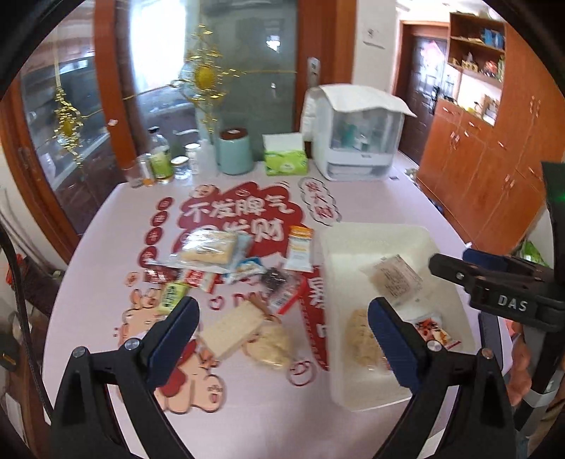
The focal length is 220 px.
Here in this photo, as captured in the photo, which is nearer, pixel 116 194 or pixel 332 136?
pixel 332 136

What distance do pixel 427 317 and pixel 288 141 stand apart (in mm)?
612

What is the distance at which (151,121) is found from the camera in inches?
22.50

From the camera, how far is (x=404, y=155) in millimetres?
2630

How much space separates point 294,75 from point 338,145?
29.0 cm

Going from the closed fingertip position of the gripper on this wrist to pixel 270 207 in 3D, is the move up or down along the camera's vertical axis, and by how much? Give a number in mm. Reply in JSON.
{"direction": "up", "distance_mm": 117}

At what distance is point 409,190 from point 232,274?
63.3cm

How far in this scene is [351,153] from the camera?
562mm

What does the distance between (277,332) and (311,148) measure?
59.5 centimetres

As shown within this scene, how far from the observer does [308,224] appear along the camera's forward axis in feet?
1.686

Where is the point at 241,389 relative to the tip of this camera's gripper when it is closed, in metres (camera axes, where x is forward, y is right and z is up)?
(0.136, -0.060, -0.190)

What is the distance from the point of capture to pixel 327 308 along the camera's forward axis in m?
0.342

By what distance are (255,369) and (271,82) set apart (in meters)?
0.758

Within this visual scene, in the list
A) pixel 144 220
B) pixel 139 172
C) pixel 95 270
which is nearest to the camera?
pixel 95 270

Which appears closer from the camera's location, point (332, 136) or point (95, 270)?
point (95, 270)

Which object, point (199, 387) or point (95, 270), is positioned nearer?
point (199, 387)

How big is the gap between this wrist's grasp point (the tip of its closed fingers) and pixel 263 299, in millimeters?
258

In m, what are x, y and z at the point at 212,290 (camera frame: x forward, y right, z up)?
(0.387, -0.129, -0.095)

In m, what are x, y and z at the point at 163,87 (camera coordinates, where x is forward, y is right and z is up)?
(0.497, -0.380, 0.492)

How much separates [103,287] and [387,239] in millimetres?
638

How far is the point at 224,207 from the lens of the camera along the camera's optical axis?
554mm

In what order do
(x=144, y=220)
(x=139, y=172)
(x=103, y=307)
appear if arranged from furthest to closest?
(x=139, y=172)
(x=144, y=220)
(x=103, y=307)

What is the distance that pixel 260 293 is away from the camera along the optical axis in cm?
38.4

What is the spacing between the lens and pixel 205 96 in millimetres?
556

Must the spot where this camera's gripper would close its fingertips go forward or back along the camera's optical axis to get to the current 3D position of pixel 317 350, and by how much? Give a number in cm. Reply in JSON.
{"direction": "forward", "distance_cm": 18.2}

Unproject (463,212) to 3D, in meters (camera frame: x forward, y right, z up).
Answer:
(1.418, 1.631, 0.241)

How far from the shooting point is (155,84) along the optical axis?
1.583ft
